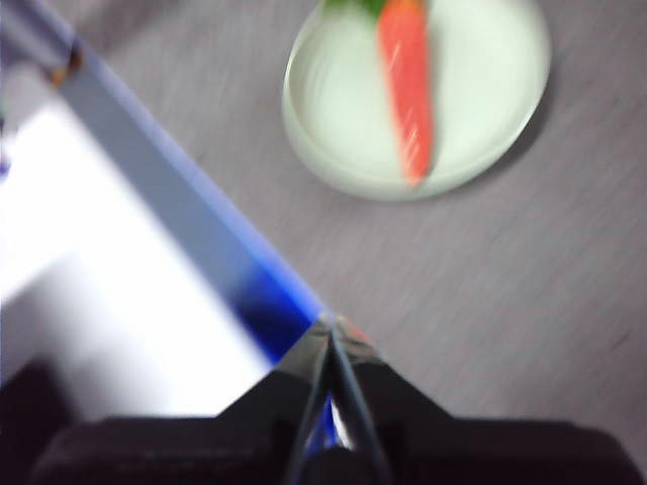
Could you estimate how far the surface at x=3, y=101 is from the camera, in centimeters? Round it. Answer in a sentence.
Its depth is about 48 cm.
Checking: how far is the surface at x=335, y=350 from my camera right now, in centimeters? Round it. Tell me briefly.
Depth: 11 cm.
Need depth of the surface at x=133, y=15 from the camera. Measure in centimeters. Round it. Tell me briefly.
47 cm from the camera.
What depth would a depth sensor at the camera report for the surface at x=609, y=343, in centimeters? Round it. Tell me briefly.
29 cm.
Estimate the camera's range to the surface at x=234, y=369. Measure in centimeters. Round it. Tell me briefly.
Looks like 34 cm.
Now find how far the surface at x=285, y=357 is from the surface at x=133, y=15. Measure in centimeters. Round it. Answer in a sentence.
My estimate is 49 cm.
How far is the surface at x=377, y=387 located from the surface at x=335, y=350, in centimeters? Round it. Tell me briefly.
About 2 cm apart.
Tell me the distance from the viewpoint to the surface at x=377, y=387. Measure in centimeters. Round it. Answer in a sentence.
It's roughly 9 cm from the lens.
